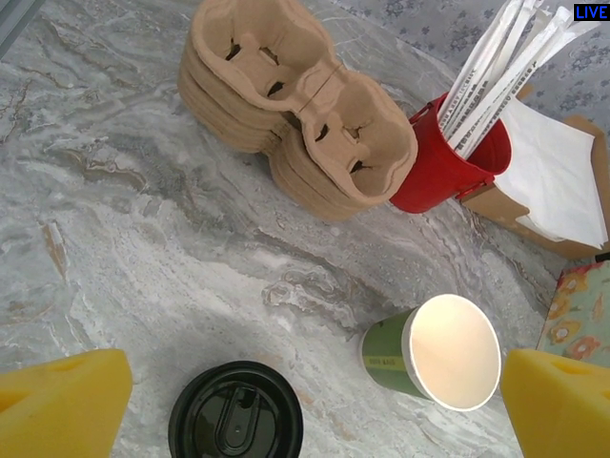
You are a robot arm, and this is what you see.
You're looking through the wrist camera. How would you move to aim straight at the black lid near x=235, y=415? 5.8cm left and 17.6cm down in the end effector's frame.
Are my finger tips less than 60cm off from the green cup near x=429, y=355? yes
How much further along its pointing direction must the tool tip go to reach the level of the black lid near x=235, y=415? Approximately 12.3cm.
